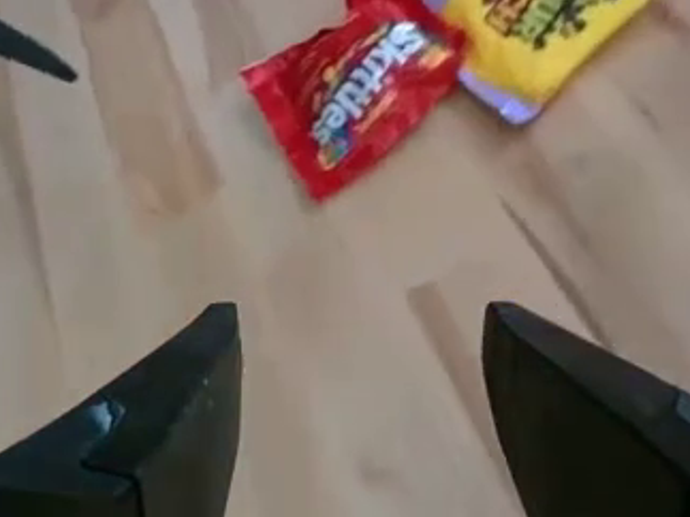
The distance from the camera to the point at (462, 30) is 9.9 inches.
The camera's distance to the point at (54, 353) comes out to 10.8 inches.
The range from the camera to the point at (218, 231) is 10.7 inches.
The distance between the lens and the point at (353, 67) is 10.2 inches.
